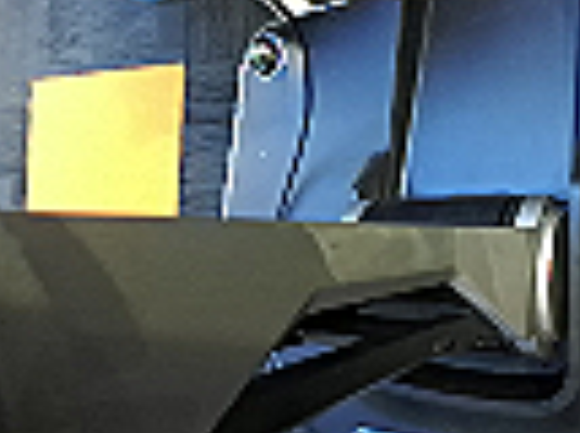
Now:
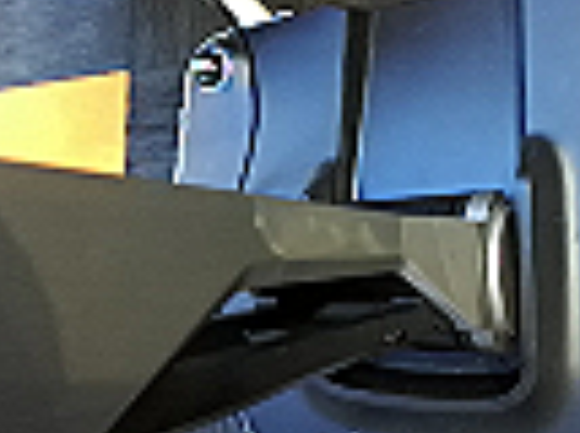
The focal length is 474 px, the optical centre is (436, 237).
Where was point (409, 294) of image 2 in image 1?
[458, 304]
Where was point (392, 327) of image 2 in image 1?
[441, 337]
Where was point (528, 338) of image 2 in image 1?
[573, 345]
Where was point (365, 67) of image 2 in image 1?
[419, 57]
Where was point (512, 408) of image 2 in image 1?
[554, 414]
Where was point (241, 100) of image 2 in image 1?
[295, 88]
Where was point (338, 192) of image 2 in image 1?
[387, 186]
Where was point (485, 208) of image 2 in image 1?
[537, 213]
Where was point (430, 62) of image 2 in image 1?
[485, 55]
